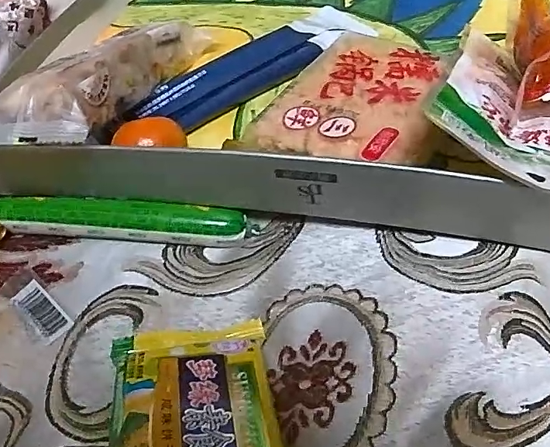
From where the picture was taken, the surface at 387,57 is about 275 millimeters away.
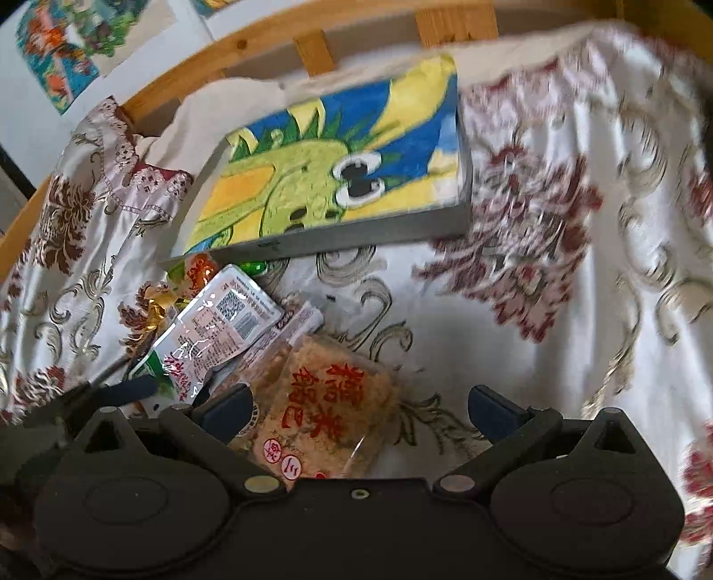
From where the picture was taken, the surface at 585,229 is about 177 millimeters away.
